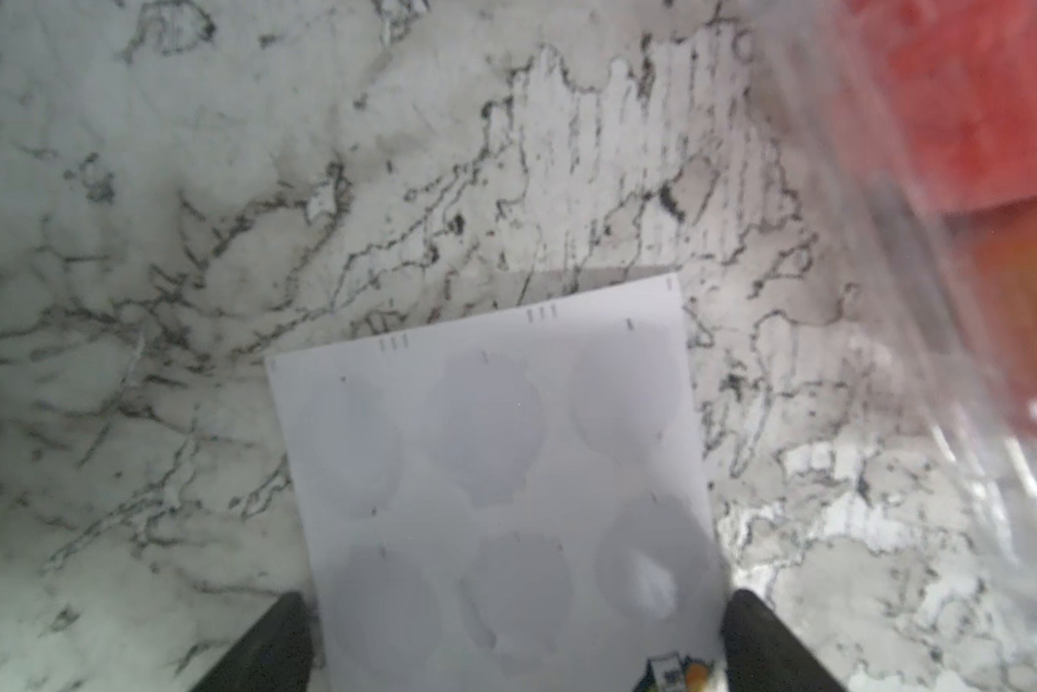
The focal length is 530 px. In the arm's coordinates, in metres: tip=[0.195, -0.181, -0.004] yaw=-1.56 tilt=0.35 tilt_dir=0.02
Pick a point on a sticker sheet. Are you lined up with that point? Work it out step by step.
Sticker sheet: at (494, 459)
Spot straight below the gripper: (506, 618)
Error right in the image ≈ -0.002 m
Error up in the image ≈ 0.031 m
Image right, in the arm's axes = (cos(yaw), sin(yaw)) = (cos(-1.56), sin(-1.56)) = (0.011, -1.000)
Image up, in the arm's axes = (-sin(yaw), cos(yaw)) = (1.000, 0.011)
Move = error right × image right + error up × image up = -0.002 × (0.011, -1.000) + 0.031 × (1.000, 0.011) = (0.031, 0.002) m
Goal = tip + move = (0.195, -0.181) + (0.031, 0.002) = (0.226, -0.179) m
Distance to move = √(0.031² + 0.002²) = 0.031 m
Lined up (within 0.02 m)? 0.031 ≥ 0.02, so no
